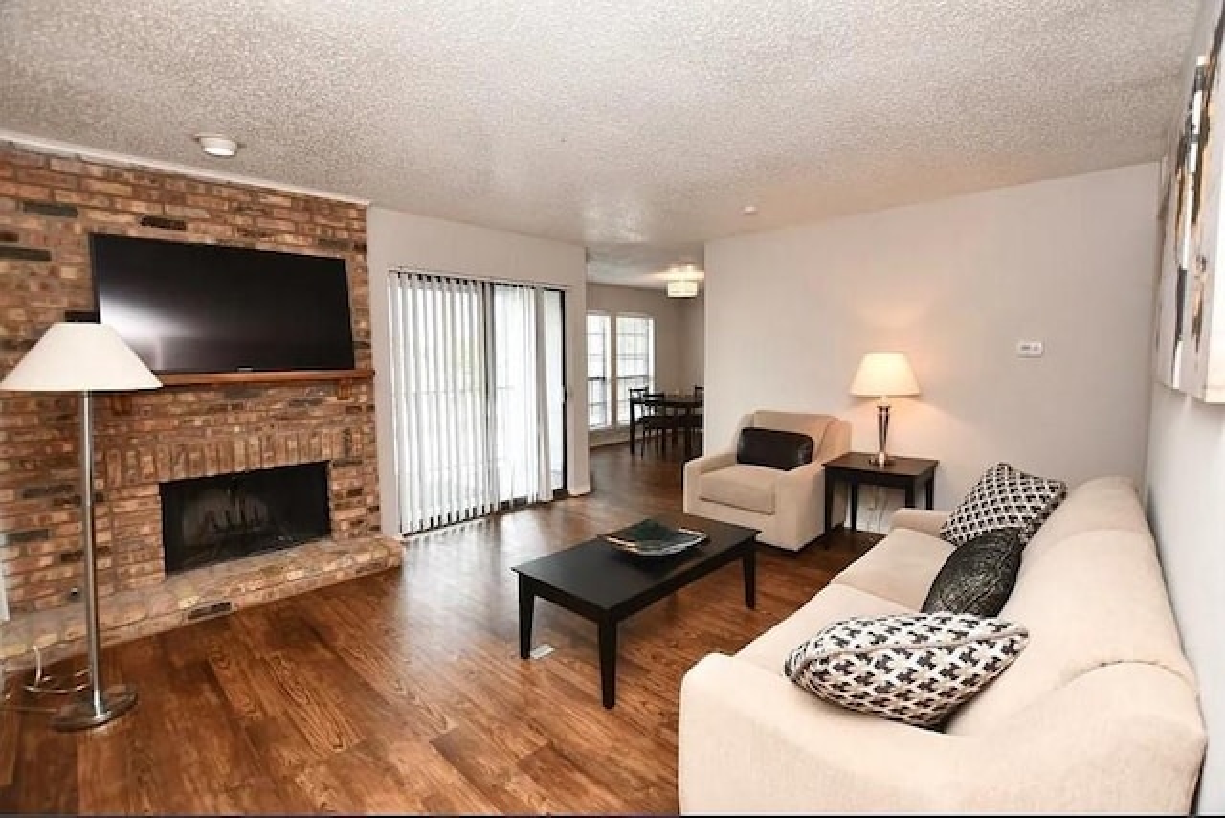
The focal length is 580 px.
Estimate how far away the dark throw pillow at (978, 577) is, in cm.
171.2
